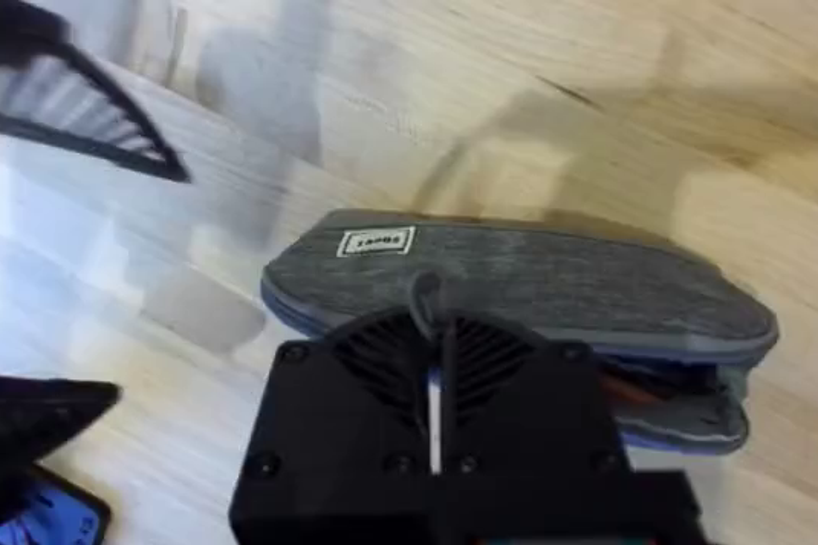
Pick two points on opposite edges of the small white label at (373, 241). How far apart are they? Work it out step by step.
True span ≈ 3.6 cm
Endpoints: (339, 243), (411, 239)
Apparent span = sqrt((411 - 339)^2 + (243 - 239)^2) = 72 px
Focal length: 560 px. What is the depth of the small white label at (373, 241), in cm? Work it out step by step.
Depth = focal length * true span / apparent span = 560 * 3.6 / 72 = 28.0 cm
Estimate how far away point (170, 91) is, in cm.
32.6
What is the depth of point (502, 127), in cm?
29.5
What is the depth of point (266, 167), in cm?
32.5
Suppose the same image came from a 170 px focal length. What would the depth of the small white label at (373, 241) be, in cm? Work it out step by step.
Depth = focal length * true span / apparent span = 170 * 3.6 / 72 = 8.5 cm
